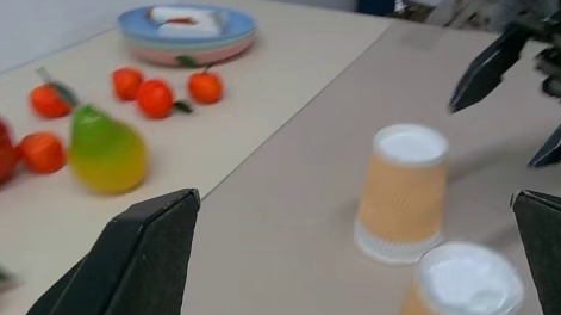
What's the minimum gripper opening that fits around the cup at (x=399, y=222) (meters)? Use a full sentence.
From the image, the width of the cup at (x=399, y=222) is estimated at 0.058 m.
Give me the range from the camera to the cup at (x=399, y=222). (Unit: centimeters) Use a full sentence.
Relative to the camera, the cup at (x=399, y=222) sits at a depth of 33.7 cm.
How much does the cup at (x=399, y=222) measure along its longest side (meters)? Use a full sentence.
The true length of the cup at (x=399, y=222), not its pixel size, is 0.102 m.
